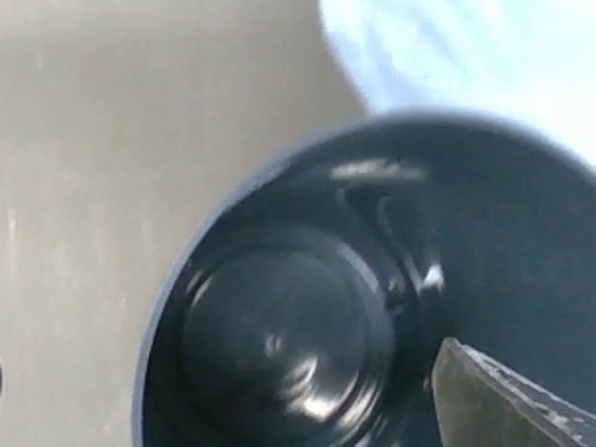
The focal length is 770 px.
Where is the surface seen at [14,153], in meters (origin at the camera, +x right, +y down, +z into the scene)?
(-0.168, -0.042, 0.446)

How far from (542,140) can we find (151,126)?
271 millimetres

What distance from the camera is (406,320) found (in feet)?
1.489

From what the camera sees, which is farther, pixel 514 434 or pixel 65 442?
pixel 65 442

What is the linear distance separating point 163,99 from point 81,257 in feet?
0.358

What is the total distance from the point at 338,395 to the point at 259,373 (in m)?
0.052

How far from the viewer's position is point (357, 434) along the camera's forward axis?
46.1cm

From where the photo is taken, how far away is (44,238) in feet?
1.468

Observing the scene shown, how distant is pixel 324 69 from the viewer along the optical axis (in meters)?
0.497

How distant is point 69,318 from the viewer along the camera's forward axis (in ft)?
1.470

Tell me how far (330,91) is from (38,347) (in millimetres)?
241

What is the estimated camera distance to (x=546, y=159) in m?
0.267

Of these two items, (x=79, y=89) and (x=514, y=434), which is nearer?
(x=514, y=434)

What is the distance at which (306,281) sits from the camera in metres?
0.476

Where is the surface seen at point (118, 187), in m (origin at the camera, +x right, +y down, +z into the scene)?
(-0.109, -0.022, 0.460)

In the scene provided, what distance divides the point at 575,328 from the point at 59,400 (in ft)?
0.953

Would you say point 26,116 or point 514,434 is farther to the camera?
point 26,116

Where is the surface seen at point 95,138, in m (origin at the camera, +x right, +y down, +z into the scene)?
(-0.123, -0.052, 0.459)

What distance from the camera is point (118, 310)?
0.455m

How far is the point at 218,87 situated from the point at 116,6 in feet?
0.258

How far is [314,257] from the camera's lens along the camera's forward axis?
0.476 meters
